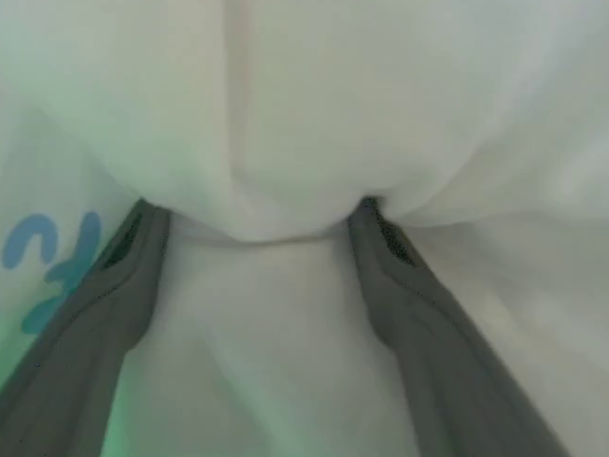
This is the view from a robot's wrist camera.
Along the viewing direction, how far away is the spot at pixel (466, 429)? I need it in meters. 0.068 meters
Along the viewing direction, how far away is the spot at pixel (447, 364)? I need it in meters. 0.076 meters
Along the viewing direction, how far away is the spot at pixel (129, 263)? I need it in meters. 0.085 meters
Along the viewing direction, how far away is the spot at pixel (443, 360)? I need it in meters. 0.076 meters
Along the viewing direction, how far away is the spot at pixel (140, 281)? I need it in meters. 0.084 meters
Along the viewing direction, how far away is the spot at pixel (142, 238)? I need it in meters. 0.089 meters
